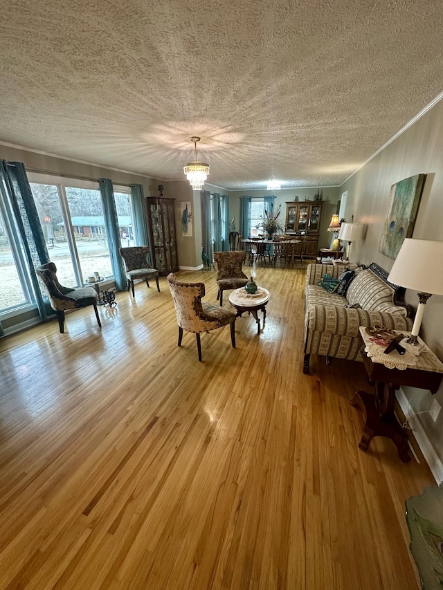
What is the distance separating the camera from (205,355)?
9.14ft

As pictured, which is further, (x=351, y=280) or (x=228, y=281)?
(x=228, y=281)

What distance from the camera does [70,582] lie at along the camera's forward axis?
1.04 metres

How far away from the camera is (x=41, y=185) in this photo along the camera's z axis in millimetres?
3672

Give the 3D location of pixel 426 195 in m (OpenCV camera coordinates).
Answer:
(1.77, -0.86, 2.00)

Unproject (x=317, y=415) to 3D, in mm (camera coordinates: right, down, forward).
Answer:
(797, 1001, 1915)

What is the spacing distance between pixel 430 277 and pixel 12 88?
3104 mm

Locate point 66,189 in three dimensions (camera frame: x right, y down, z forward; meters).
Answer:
(-2.70, -1.83, 4.00)

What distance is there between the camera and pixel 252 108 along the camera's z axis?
2100 millimetres

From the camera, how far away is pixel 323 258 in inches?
236

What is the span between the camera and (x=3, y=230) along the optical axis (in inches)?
128

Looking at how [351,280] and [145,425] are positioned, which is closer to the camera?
[145,425]

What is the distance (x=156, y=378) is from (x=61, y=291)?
7.44 ft

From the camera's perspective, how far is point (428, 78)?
165 cm

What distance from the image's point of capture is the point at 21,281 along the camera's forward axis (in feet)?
11.6

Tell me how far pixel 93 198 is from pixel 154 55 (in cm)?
385

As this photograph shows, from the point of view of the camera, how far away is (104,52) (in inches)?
53.9

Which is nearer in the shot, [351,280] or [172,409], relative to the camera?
[172,409]

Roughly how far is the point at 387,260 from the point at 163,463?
10.4 feet

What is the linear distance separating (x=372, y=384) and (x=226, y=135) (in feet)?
10.3

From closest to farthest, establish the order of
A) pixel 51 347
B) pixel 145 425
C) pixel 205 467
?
1. pixel 205 467
2. pixel 145 425
3. pixel 51 347

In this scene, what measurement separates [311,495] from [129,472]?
115 centimetres

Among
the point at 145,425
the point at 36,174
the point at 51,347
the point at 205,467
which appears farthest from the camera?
the point at 36,174
